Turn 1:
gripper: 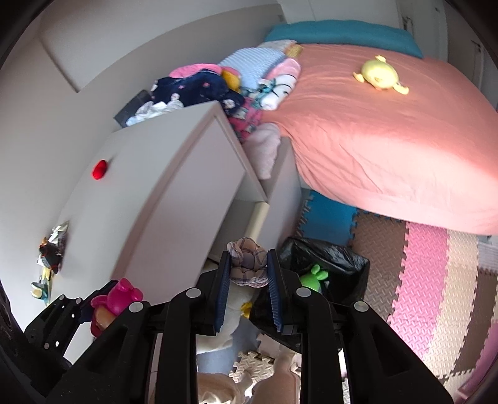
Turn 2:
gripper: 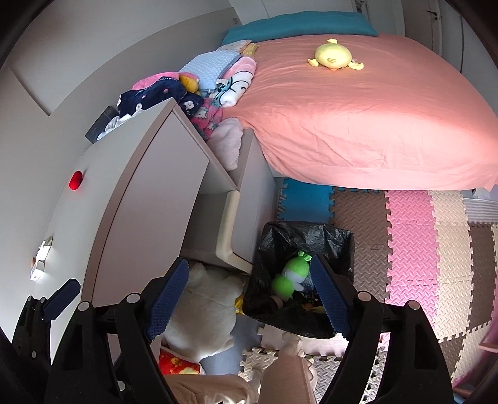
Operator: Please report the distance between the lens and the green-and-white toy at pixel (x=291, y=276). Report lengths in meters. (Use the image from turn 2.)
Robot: 0.699
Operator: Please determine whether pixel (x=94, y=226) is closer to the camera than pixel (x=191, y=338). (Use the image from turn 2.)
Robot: yes
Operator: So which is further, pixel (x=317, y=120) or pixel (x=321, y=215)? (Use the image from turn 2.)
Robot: pixel (x=321, y=215)
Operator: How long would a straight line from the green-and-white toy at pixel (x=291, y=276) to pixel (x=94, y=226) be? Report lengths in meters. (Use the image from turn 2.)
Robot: 0.671
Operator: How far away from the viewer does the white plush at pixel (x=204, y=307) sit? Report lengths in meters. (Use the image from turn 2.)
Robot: 0.629
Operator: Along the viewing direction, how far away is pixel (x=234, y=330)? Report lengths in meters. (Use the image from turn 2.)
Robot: 0.748
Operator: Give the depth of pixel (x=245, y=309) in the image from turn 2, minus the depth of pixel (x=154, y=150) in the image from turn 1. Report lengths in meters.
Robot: 0.312
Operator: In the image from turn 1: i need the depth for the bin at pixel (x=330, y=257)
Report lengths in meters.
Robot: 0.610
